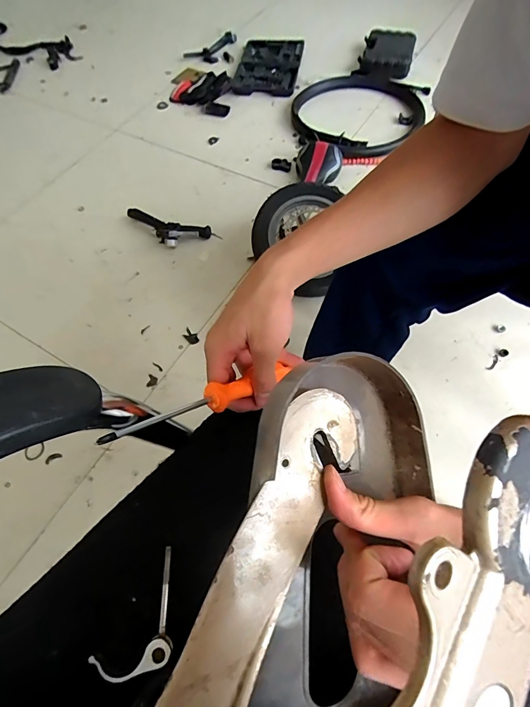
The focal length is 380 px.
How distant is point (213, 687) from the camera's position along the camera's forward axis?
0.609ft

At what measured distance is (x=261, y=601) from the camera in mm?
197

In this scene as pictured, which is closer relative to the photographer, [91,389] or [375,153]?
[91,389]

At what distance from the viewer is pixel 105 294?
104.0 centimetres

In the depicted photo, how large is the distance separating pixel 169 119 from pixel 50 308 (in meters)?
0.895

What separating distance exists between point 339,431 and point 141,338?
83.5cm

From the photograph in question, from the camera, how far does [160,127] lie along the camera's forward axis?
4.626 feet

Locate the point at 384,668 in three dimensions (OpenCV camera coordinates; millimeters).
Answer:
(62, 163, 197)

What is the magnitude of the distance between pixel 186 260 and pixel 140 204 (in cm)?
25.3

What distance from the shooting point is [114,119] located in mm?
1425

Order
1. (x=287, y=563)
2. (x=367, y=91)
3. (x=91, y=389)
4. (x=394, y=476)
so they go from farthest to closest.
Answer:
(x=367, y=91) → (x=394, y=476) → (x=91, y=389) → (x=287, y=563)

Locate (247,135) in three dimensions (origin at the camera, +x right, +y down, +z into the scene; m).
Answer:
(-0.063, -0.769, 1.339)

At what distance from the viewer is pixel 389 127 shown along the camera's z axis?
1.290 m

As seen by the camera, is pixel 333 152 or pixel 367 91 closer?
pixel 333 152

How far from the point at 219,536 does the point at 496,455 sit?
0.280 metres

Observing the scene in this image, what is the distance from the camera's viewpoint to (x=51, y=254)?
42.65 inches

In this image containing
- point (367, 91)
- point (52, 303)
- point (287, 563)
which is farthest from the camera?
point (367, 91)

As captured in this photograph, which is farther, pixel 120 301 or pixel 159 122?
pixel 159 122

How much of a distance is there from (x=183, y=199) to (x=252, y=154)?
304 millimetres

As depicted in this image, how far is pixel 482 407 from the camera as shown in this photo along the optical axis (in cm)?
81.4

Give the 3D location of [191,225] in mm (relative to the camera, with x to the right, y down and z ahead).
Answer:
(-215, -376, 1111)

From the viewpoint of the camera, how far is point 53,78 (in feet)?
5.196

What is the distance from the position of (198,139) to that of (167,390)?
95.7 centimetres
